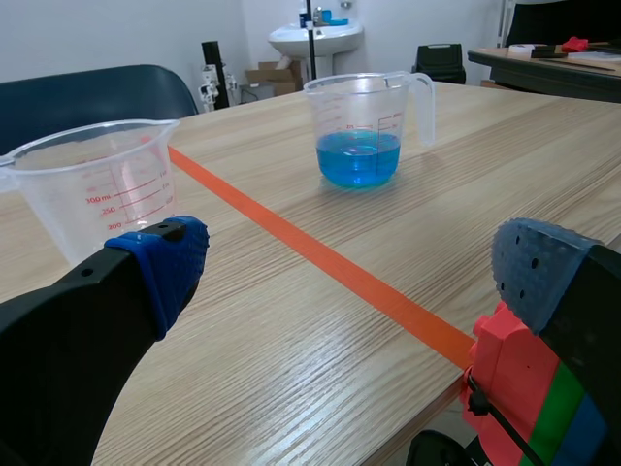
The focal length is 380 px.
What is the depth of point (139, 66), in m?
0.714
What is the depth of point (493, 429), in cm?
14.7
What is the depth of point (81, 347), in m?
0.071
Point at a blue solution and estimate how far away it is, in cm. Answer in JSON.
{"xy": [356, 157], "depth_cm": 33.0}
